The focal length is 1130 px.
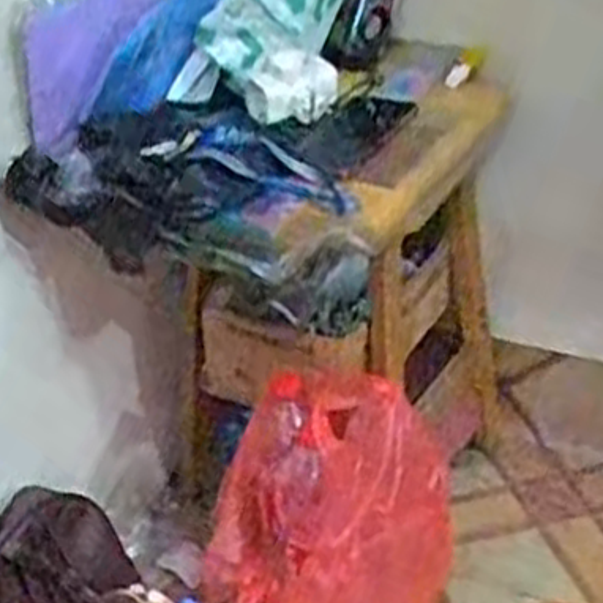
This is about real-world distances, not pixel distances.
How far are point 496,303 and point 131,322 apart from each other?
0.480 m

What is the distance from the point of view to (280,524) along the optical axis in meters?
1.206

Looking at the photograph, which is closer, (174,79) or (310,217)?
(310,217)

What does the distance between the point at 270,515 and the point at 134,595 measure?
0.555ft

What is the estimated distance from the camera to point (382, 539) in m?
1.185

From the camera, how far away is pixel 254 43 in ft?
3.783

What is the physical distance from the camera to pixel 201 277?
1.173 metres

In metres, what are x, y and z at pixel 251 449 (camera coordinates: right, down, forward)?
(-0.053, 0.158, 1.196)

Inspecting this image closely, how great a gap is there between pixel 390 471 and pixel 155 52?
0.491m

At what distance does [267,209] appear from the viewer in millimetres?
1059

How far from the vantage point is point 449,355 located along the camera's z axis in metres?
1.500

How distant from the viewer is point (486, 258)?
1.393 meters

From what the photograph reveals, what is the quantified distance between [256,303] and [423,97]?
1.179ft

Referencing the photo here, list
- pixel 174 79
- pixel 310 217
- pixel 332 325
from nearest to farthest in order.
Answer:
pixel 310 217
pixel 174 79
pixel 332 325

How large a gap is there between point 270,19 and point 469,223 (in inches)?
13.96

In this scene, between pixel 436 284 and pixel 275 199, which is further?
pixel 436 284

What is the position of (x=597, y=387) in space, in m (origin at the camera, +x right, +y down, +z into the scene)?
(0.386, 0.114, 1.504)

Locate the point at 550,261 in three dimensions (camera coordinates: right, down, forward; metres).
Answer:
(0.298, -0.047, 1.386)

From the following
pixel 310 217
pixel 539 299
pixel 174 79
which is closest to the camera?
pixel 310 217

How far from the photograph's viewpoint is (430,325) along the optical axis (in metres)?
1.459

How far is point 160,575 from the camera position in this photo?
1.423 m

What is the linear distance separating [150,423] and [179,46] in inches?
18.67
